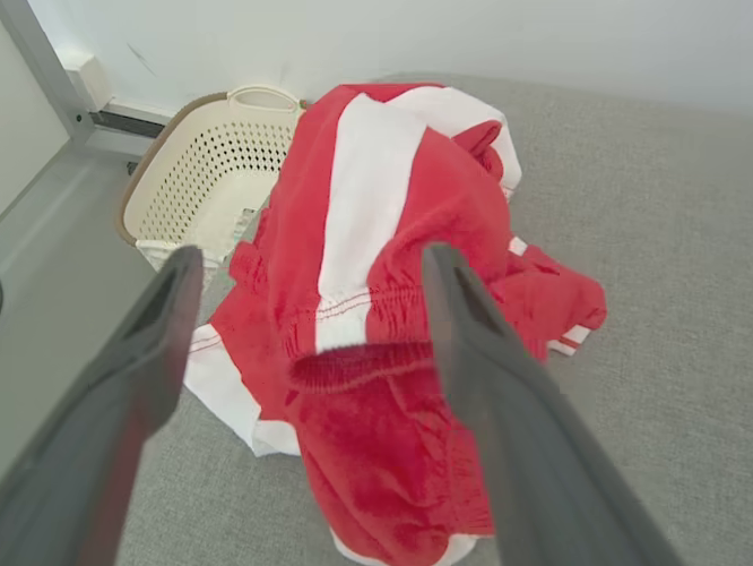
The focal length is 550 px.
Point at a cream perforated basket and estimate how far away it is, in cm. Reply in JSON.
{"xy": [198, 153], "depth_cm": 86.3}
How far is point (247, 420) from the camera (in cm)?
27.8
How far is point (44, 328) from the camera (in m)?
0.842
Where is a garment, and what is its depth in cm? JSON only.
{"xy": [375, 289], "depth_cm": 18.7}
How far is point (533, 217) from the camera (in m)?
0.346
